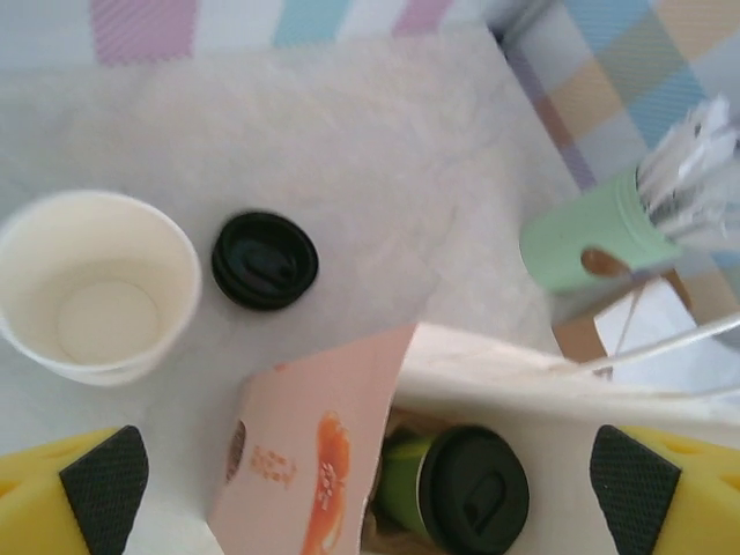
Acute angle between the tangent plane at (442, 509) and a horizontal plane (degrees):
80°
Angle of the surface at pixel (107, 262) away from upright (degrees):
5°
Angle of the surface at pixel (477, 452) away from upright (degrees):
87°
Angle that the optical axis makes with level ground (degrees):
58°
